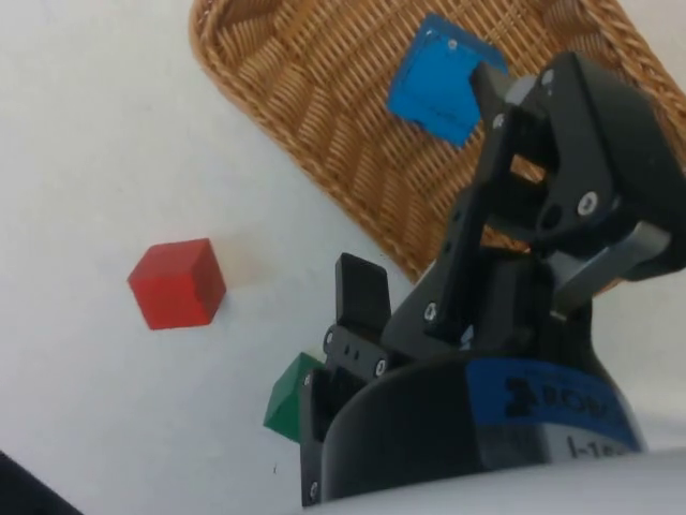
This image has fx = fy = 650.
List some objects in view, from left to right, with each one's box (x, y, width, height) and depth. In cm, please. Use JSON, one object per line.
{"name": "red cube", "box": [129, 238, 97, 91], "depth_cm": 47.0}
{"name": "brown wicker basket", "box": [190, 0, 496, 278], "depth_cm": 41.5}
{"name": "green cube", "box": [264, 353, 60, 90], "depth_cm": 53.0}
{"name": "blue cube", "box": [387, 14, 120, 132], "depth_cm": 35.8}

